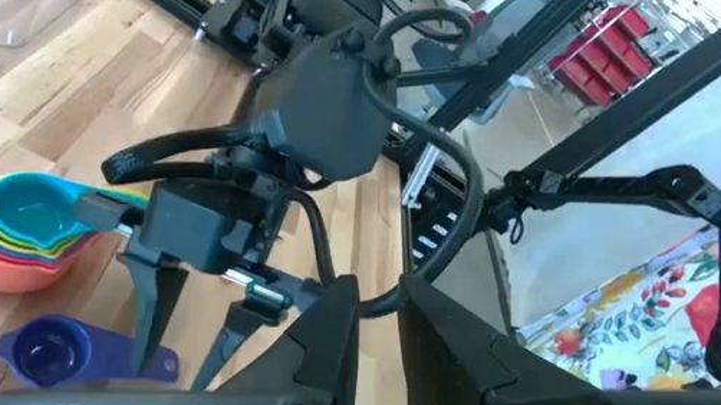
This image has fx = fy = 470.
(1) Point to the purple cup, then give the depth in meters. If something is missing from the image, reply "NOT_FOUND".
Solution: [52, 349], 0.3m
